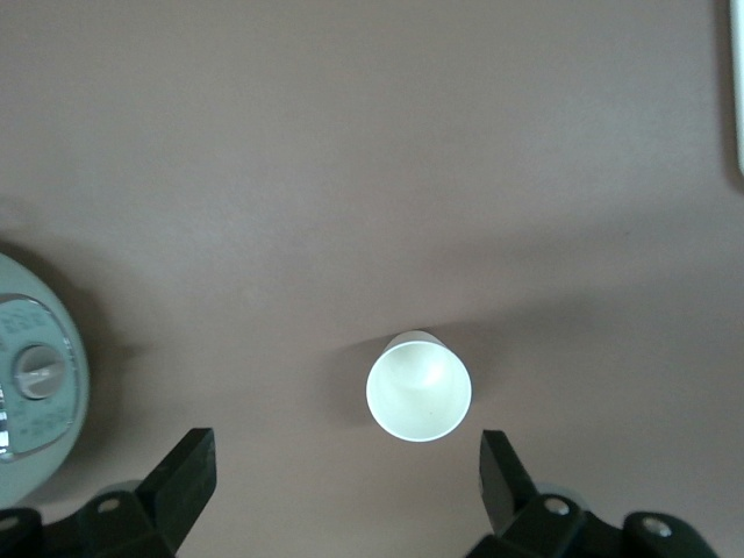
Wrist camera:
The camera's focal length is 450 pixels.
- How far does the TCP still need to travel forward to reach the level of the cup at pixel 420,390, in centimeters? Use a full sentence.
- In the pointing direction, the distance still to close between the jaws and the cup at pixel 420,390 is 24 cm.
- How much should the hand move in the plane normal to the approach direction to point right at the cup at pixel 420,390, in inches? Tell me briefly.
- Shift 2 in to the right and 2 in down.
